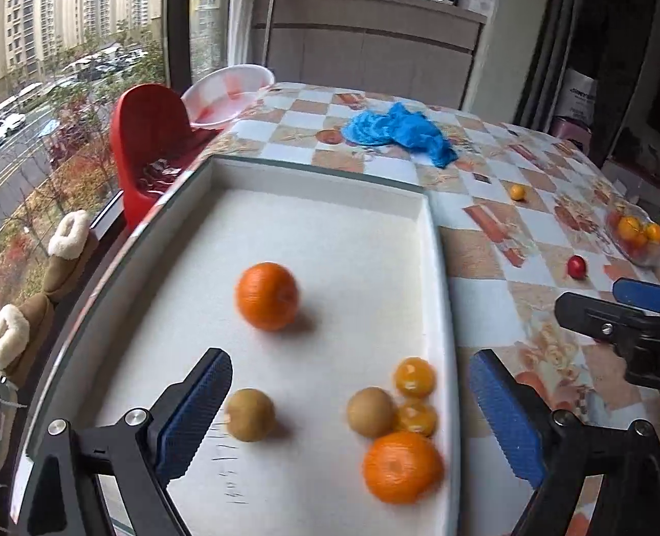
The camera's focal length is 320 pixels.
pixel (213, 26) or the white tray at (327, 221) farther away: Pixel (213, 26).
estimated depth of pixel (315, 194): 28.8 cm.
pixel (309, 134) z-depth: 41.1 cm.
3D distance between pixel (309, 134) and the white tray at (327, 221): 20.3 cm.
